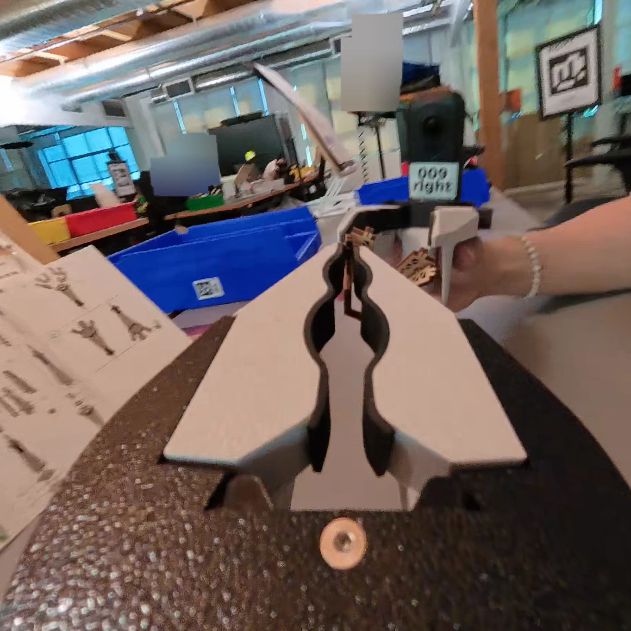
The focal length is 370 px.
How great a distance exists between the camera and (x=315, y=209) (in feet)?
4.45

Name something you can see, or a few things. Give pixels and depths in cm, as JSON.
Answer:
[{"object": "grey table", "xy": [623, 396], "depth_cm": 22.9}, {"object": "blue bin", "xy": [214, 261], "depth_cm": 54.9}]

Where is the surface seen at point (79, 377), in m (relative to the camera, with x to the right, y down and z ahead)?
(-0.187, 0.047, 0.322)

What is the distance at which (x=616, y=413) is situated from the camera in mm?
218

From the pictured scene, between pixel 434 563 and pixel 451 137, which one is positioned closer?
pixel 434 563

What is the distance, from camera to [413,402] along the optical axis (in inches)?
2.93

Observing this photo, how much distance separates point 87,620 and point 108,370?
32.5 centimetres

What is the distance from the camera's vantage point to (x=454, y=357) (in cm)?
8.4

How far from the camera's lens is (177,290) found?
0.58 metres

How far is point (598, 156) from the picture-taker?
1021 millimetres

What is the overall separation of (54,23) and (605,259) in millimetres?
5177

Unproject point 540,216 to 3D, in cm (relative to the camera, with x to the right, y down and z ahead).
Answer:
(210.1, -93.6, 325.1)

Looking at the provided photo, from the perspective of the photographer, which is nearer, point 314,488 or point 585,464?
point 585,464

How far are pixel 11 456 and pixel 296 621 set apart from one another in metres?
0.30

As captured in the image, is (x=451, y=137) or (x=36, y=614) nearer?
(x=36, y=614)

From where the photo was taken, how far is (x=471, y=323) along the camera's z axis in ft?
0.31

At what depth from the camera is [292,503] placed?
0.22 m

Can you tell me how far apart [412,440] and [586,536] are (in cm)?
2.8
